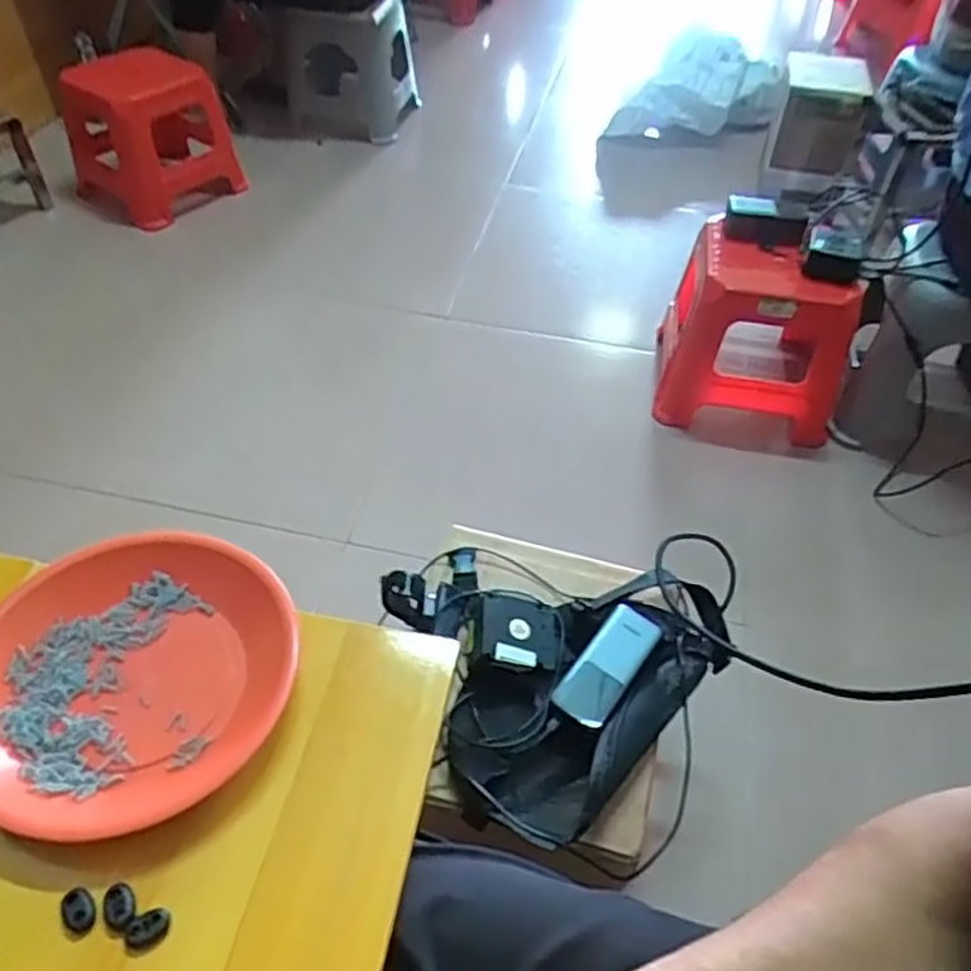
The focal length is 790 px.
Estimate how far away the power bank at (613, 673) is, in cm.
75.4
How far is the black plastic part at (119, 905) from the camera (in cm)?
39.8
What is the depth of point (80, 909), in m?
0.40
